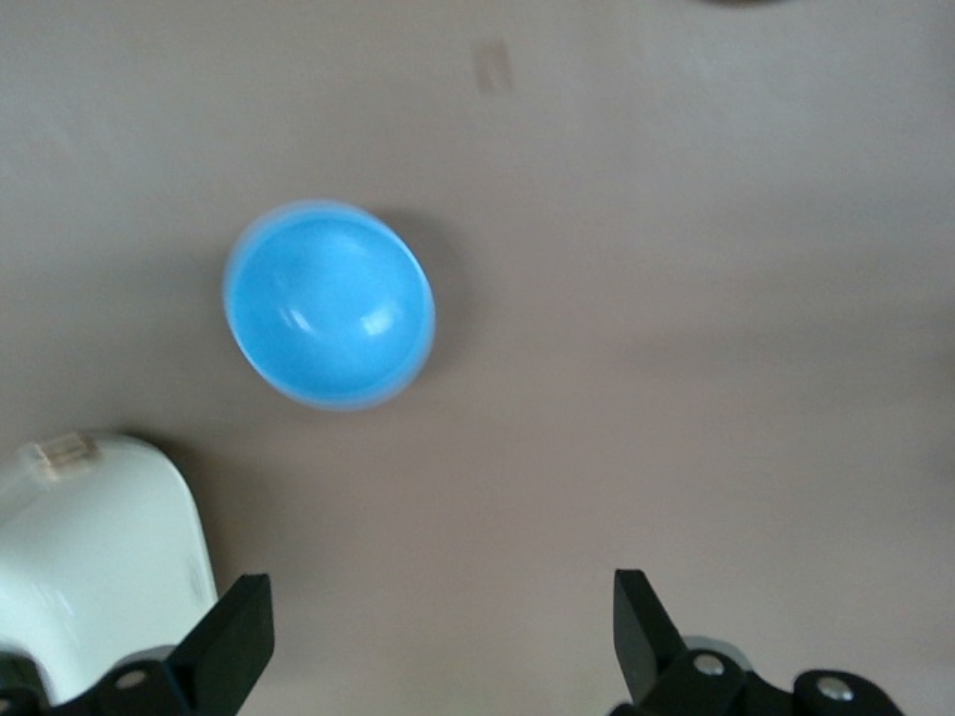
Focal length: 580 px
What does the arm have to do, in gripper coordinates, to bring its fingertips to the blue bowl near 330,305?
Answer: Left 10.1 cm, up 8.3 cm and forward 26.7 cm
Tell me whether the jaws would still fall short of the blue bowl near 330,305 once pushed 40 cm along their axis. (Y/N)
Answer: N
